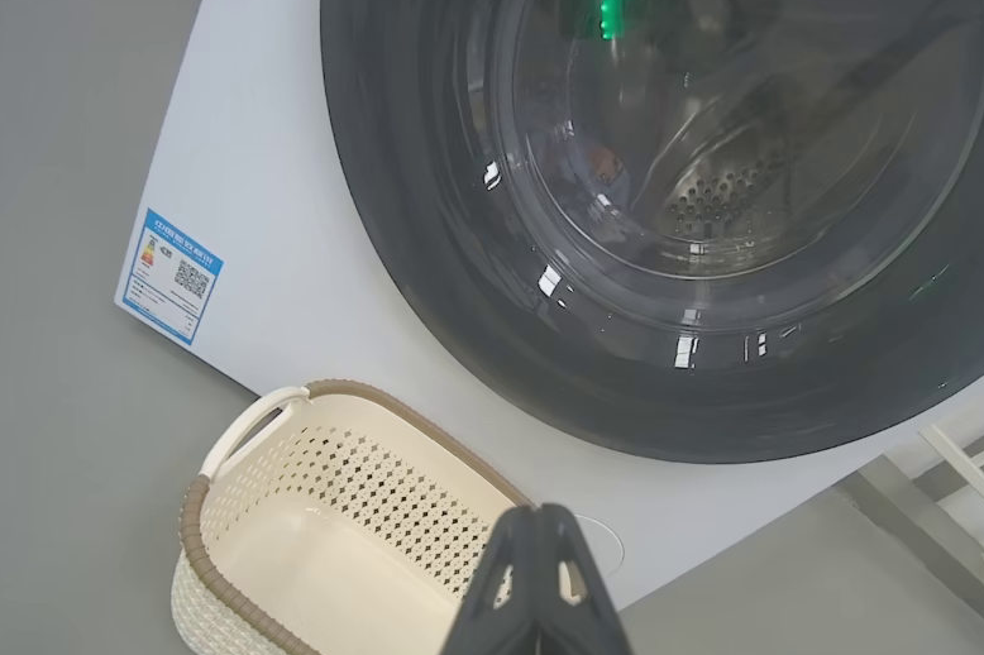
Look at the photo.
Prompt: Jaw opening for the small blue label sticker near column 175, row 269?
Response: ~0.073 m.

Prompt: What is the depth value of the small blue label sticker near column 175, row 269?
Response: ~0.499 m.

Prompt: Could you tell me how far apart the basket near column 343, row 506 and the small blue label sticker near column 175, row 269 really are?
Response: ~0.244 m.

